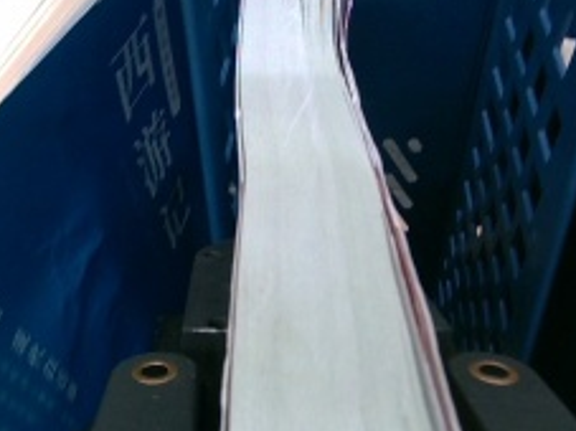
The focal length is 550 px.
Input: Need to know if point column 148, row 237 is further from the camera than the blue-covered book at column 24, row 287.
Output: yes
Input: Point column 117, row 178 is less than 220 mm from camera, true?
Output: yes
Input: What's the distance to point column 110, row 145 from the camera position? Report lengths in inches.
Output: 6.2 in
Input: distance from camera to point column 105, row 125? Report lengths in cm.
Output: 15.3 cm
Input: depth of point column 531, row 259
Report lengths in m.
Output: 0.149 m
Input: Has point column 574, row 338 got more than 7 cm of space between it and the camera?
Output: yes
